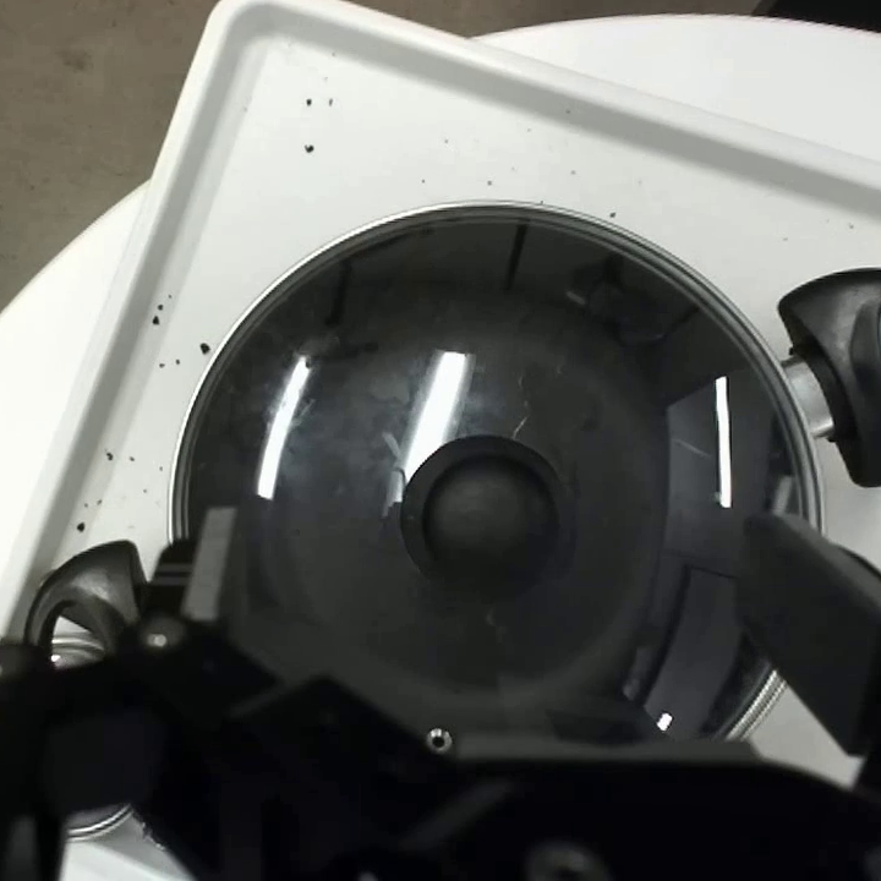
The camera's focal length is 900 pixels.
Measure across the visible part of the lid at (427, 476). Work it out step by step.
Actual span ≈ 24.1 cm
Opposite edges: (177, 481), (792, 469)
Span in pixels = √((792 − 177)² + (481 − 469)²) = 615 px
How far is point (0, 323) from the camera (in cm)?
50.0
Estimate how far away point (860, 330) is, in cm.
33.5
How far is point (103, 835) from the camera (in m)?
0.46
